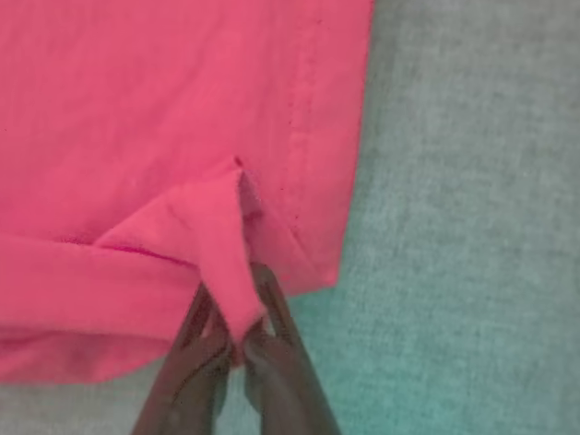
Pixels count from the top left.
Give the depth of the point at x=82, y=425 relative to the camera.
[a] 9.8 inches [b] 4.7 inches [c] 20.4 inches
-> [b] 4.7 inches
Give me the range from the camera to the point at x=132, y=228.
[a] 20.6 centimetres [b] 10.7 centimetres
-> [b] 10.7 centimetres
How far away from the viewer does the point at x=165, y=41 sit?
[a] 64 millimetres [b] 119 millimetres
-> [b] 119 millimetres
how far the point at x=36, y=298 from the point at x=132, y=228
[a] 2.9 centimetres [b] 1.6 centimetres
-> [a] 2.9 centimetres
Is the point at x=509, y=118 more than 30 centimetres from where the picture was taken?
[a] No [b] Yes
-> [a] No
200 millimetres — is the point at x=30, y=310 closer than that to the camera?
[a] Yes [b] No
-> [a] Yes
